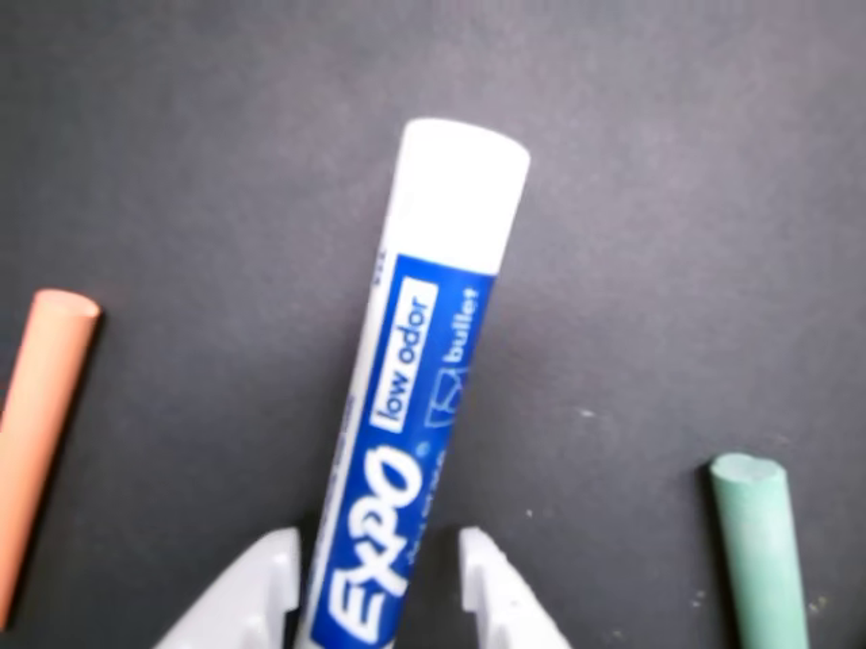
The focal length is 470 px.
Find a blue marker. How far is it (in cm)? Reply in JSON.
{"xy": [462, 172], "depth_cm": 5.5}
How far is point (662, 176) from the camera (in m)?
0.072
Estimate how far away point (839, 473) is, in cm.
7.6
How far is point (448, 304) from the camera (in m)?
0.058
